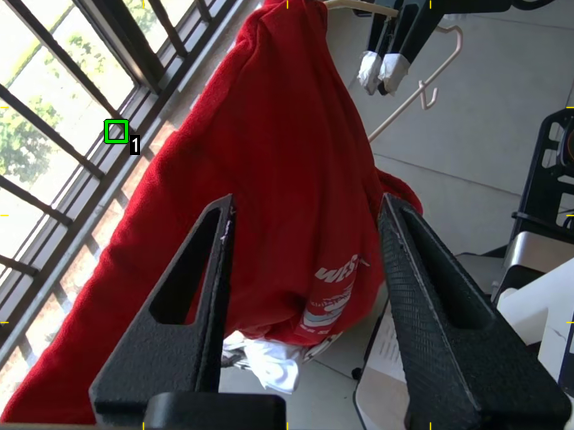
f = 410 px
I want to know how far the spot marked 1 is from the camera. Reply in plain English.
The spot marked 1 lies at roughly 0.967 meters from the camera.
